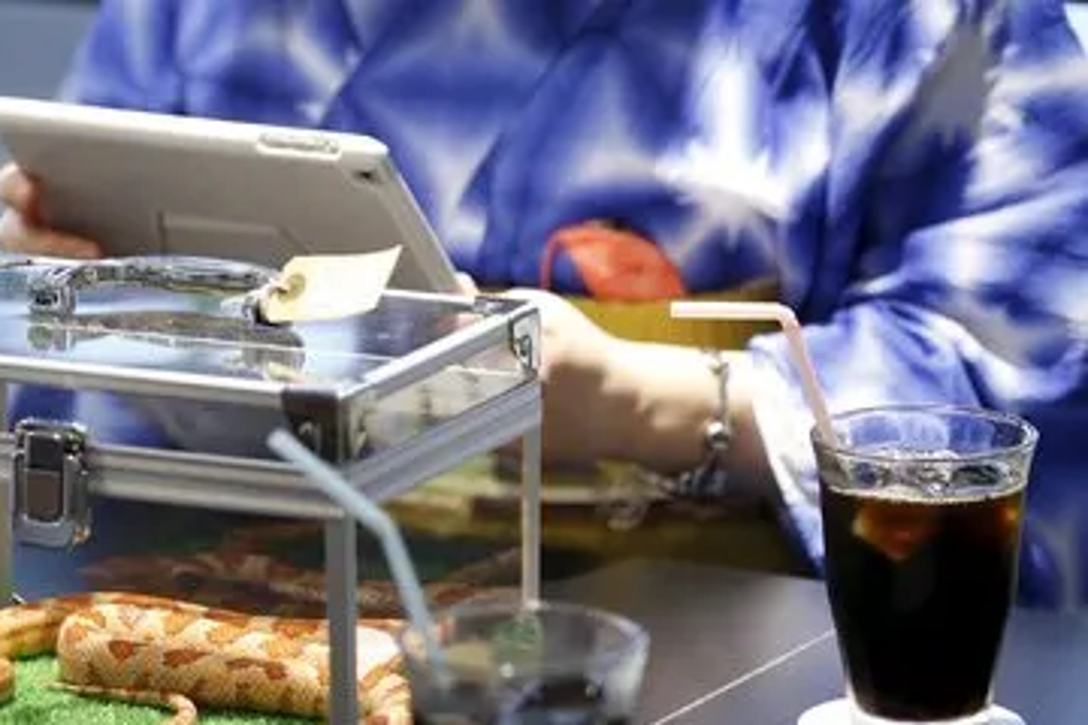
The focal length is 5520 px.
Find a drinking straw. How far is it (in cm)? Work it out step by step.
Pixel: (376, 530)
Opposite edges: (288, 430), (442, 666)
Apparent span = sqrt((442 - 288)**2 + (666 - 430)**2) = 282 px
True span ~ 9.8 cm
Distance = focal length * true span / apparent span = 5520 * 9.8 / 282 = 191.8 cm
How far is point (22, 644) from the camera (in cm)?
223.5
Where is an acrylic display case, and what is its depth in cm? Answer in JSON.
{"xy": [140, 530], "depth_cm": 215.4}
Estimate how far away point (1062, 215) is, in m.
2.535
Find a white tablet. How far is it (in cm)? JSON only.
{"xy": [219, 188], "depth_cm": 238.1}
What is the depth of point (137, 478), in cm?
210.0
